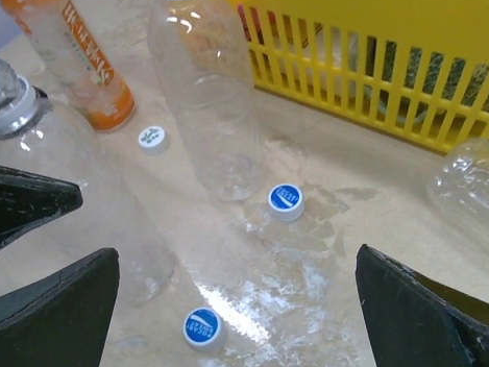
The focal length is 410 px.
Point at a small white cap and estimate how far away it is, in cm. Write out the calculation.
Location: (285, 200)
Edges: (286, 184), (286, 220)
Span in the image = 220 - 184 = 36 px
Actual span ≈ 3.2 cm
Distance from the camera = focal length × actual span / span in the image = 410 × 3.2 / 36 = 36.4 cm
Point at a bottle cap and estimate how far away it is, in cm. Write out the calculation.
Location: (152, 139)
Edges: (141, 146), (165, 134)
Span in the image = √((165 - 141)² + (146 - 134)²) = 27 px
Actual span ≈ 2.8 cm
Distance from the camera = focal length × actual span / span in the image = 410 × 2.8 / 27 = 42.5 cm
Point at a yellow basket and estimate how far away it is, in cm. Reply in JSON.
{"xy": [410, 44], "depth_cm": 28.2}
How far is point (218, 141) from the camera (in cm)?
30.5
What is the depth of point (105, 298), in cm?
13.7
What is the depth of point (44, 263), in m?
0.37
